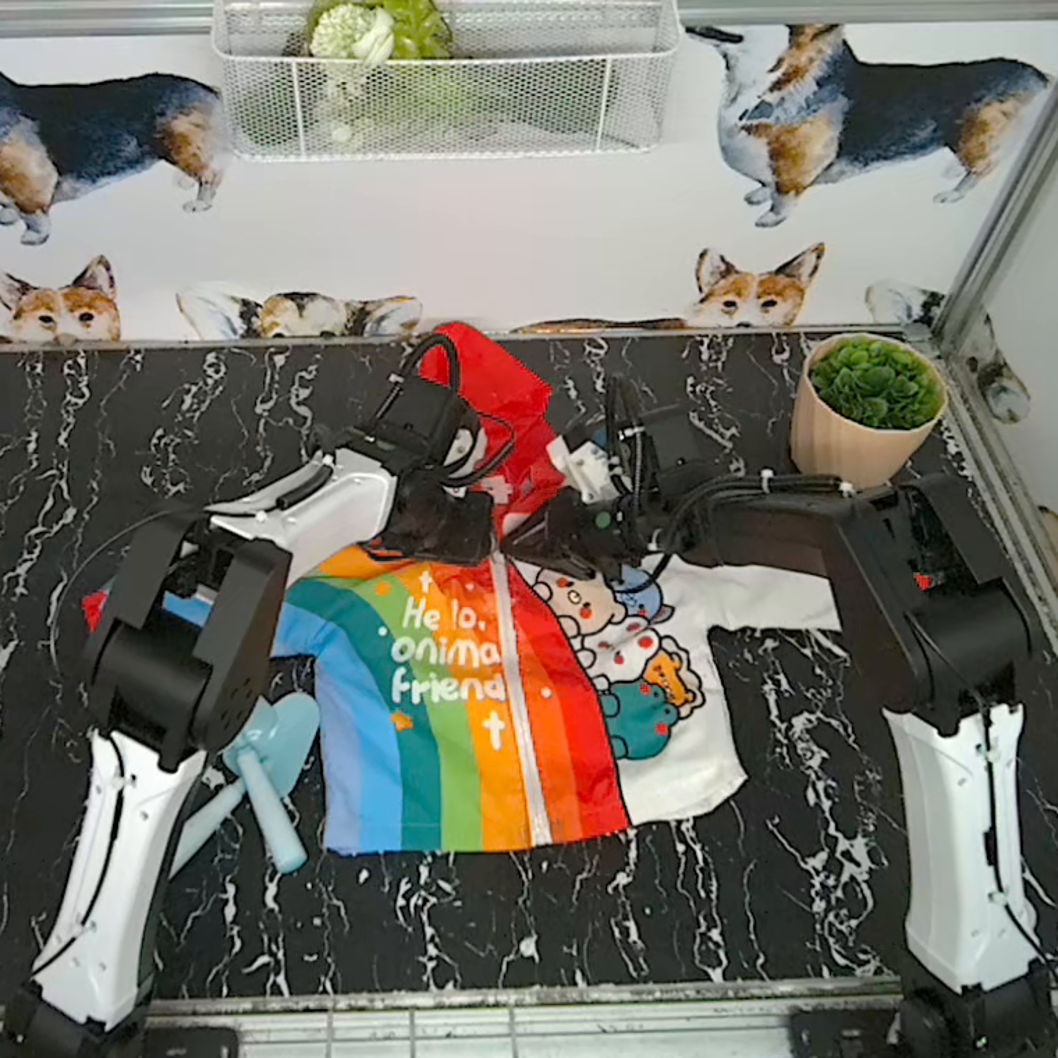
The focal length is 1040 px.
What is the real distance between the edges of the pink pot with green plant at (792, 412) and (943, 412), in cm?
14.4
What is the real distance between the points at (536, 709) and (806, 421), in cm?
40.6
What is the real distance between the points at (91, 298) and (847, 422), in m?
0.86
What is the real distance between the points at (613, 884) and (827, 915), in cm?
16.9
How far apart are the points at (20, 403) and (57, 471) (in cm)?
12.4
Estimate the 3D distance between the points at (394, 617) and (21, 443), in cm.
48.1
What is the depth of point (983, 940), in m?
0.64
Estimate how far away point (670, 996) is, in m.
0.81
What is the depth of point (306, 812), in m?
0.88
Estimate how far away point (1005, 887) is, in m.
0.64
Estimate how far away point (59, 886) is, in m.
0.85
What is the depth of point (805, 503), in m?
0.69
